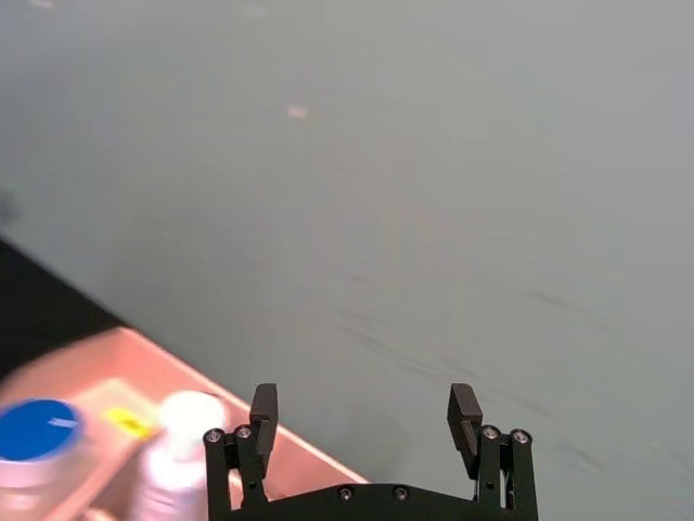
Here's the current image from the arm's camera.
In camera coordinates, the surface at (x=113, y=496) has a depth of 279 millimeters.
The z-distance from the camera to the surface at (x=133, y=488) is 298 millimeters.
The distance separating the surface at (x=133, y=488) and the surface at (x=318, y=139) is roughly 352 millimeters.
